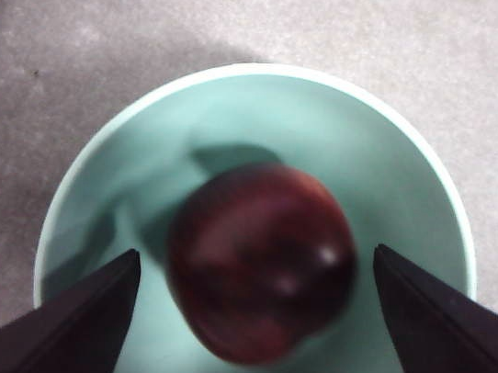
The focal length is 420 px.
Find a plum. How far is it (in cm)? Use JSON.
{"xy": [261, 263], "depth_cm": 11.1}
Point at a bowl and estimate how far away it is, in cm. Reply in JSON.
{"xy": [390, 176], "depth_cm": 14.0}
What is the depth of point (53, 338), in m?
0.080
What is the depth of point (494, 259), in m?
0.179
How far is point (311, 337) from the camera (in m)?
0.121
